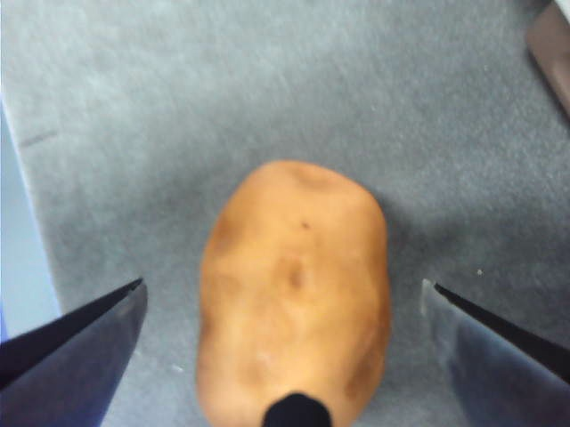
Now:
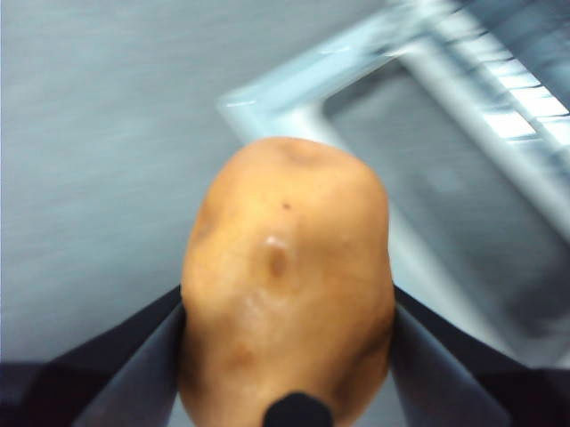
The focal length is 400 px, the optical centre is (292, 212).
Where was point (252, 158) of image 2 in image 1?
moved
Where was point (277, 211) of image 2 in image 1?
moved
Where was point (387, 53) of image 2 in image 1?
out of view
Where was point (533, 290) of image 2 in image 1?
out of view
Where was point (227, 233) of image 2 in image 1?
moved
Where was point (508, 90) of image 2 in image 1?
out of view
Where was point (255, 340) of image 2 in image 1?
moved
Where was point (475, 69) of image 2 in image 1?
out of view
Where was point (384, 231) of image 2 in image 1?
moved
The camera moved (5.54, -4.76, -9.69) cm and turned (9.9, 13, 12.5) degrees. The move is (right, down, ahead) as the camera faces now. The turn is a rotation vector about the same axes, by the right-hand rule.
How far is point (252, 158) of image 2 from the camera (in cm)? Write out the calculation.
Match in image 1: it moved, so can't triangulate
Depth ≈ 10.2 cm
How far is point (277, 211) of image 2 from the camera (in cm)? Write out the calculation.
Match in image 1: it moved, so can't triangulate
Depth ≈ 8.9 cm
